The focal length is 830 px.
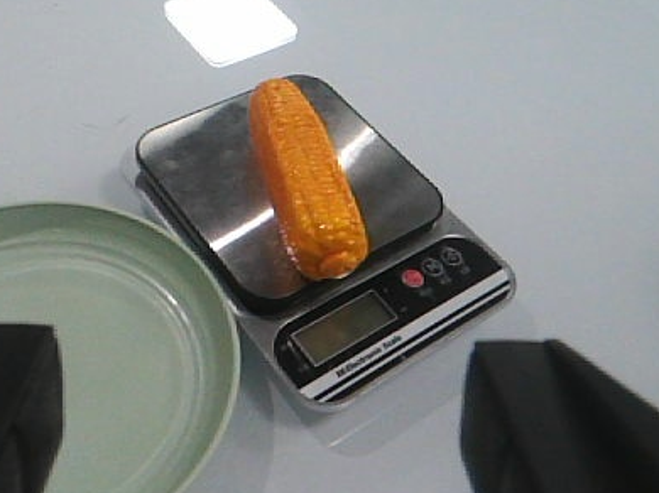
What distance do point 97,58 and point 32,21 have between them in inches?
2.48

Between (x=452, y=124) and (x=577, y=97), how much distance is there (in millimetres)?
103

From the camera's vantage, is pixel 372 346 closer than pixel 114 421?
No

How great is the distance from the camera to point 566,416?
3.78 inches

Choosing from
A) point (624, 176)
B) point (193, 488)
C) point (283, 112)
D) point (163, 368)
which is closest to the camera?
point (193, 488)

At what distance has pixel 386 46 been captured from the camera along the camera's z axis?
2.008 ft

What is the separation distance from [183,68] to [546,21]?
11.50 inches

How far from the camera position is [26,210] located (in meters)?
0.44

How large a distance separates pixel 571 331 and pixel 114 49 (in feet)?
1.16

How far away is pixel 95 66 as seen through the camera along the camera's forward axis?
1.827 feet

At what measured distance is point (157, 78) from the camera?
0.56 m

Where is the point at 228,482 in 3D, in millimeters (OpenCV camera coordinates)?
(-47, 108, 388)

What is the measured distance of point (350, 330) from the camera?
41.9 cm

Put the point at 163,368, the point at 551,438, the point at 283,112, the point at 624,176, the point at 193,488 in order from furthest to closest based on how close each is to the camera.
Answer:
1. the point at 624,176
2. the point at 283,112
3. the point at 163,368
4. the point at 193,488
5. the point at 551,438

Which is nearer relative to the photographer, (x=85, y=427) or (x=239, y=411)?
(x=85, y=427)

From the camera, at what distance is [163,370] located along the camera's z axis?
0.41m

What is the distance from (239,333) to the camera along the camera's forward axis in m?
0.43

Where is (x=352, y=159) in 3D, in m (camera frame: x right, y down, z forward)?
(0.013, -0.050, 0.476)

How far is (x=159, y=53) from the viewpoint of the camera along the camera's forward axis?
57.5 cm

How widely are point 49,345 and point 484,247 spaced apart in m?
0.38

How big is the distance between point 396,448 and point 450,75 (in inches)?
11.67

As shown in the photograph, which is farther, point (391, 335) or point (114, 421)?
point (391, 335)

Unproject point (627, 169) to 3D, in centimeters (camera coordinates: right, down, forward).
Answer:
(19.6, -5.1, 56.0)
